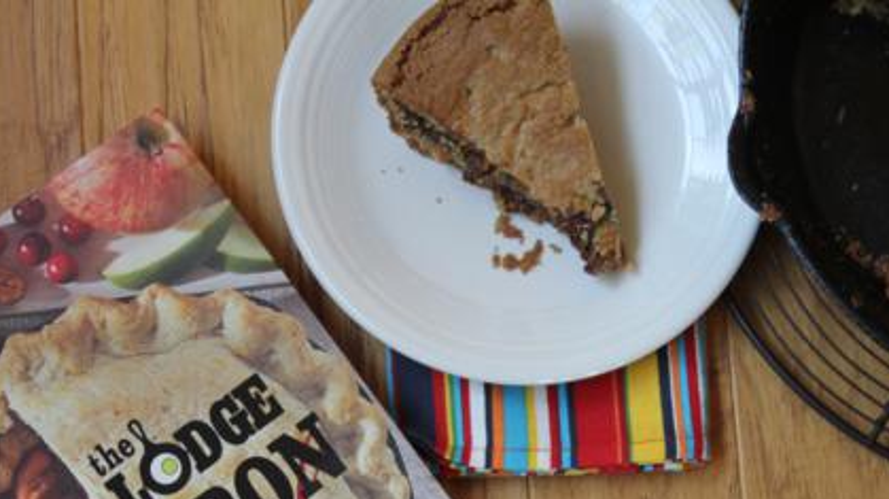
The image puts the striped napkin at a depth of 0.718 meters.
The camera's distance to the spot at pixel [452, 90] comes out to 0.699 meters.
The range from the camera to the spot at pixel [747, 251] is 0.709 meters.
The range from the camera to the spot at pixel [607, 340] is 0.706 meters.
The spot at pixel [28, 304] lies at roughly 0.715 meters from the camera.
